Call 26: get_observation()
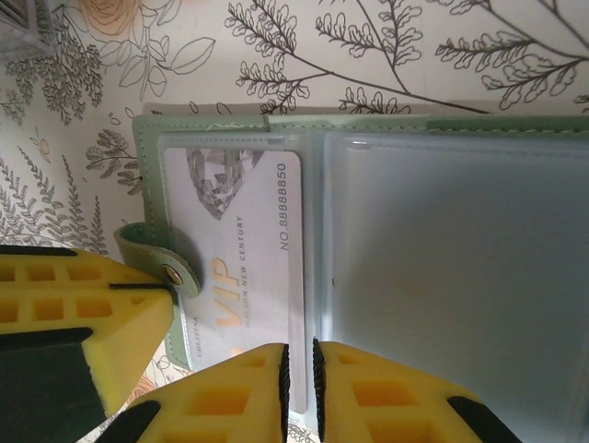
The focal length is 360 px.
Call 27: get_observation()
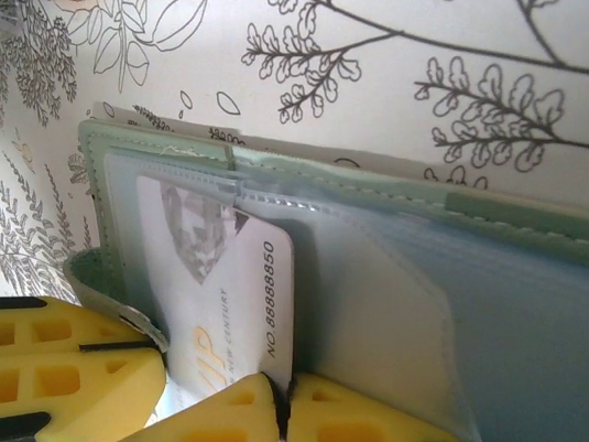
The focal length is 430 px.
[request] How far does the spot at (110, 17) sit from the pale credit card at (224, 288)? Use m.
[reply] 0.071 meters.
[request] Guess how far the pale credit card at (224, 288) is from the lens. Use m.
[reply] 0.093 meters.
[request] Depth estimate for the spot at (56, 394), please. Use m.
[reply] 0.105 meters.
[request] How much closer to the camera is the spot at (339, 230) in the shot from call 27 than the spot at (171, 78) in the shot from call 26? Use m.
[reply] 0.047 meters.
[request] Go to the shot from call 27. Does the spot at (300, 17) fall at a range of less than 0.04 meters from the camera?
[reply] No.
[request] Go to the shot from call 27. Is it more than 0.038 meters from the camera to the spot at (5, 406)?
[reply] Yes.
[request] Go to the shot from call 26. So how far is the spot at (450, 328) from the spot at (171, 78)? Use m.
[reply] 0.113 meters.
